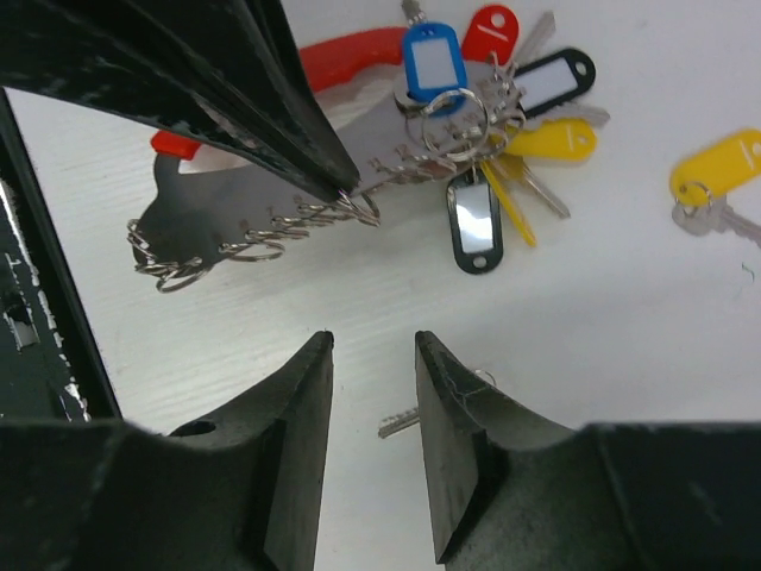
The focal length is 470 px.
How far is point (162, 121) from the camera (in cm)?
9.8
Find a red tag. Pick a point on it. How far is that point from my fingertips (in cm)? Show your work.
Where the fingertips would meet: pixel (374, 339), depth ~ 14.9 cm
Red tag: pixel (492, 32), depth ~ 19.9 cm
Ahead = object depth - fingertip depth = 19.9 - 14.9 = 5.0 cm
Right of the fingertips ~ 5.0 cm
Down from the fingertips ~ -12.7 cm
Total distance = sqrt(ahead**2 + right**2 + down**2) = sqrt(5.0**2 + 5.0**2 + (-12.7)**2) = 14.5 cm
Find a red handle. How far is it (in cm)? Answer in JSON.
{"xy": [331, 62], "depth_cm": 19.2}
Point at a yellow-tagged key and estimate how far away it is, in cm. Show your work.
Location: (722, 167)
Edges: (708, 148), (731, 190)
Size in pixels = sqrt((731 - 708)**2 + (190 - 148)**2) = 48 px
True size ~ 2.1 cm
Distance from the camera = focal length * true size / size in pixels = 470 * 2.1 / 48 = 20.6 cm
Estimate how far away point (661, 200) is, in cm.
21.2
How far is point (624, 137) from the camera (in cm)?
20.8
